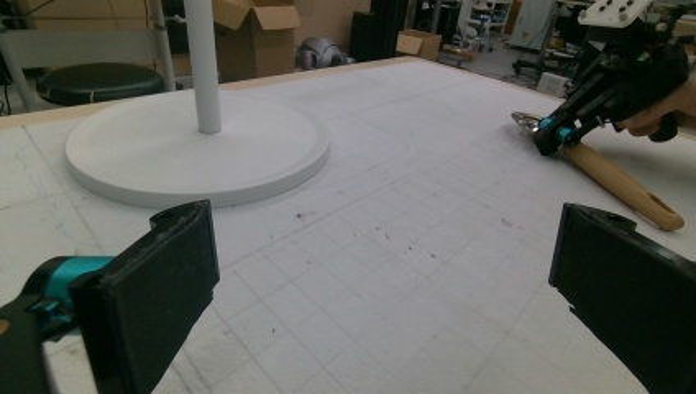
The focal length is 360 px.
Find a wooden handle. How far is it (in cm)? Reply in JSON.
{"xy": [614, 176], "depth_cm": 30.7}
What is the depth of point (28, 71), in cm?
156.6
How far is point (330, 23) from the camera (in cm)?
278.3
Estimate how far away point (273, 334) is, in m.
0.161
